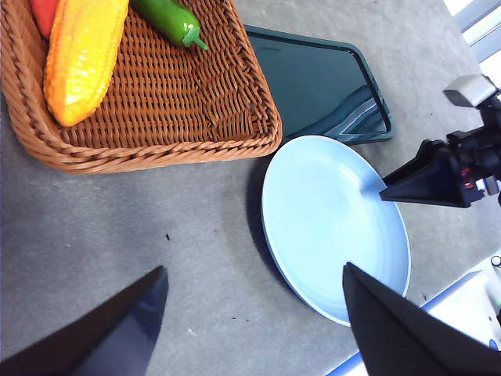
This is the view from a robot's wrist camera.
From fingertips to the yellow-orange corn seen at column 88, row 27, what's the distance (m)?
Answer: 0.225 m.
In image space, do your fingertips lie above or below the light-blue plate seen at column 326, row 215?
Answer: Below.
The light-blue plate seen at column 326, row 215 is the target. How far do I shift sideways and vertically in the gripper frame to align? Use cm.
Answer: 7.5 cm right, then 9.4 cm down.
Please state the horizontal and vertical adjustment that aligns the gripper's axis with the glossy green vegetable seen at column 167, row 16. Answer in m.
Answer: 0.081 m left, then 0.104 m up.
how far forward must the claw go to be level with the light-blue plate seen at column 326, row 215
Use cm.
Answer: 25.0 cm.
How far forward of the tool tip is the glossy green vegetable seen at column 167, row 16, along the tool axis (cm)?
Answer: 25.2 cm.
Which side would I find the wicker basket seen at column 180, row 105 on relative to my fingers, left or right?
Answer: Left.
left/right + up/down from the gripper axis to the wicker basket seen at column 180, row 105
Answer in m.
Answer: 0.071 m left, then 0.028 m up.
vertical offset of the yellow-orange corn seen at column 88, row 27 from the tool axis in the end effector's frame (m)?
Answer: 0.089 m up.
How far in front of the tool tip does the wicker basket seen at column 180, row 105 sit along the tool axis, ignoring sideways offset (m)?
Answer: 0.231 m.
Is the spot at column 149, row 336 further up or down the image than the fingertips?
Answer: Down.
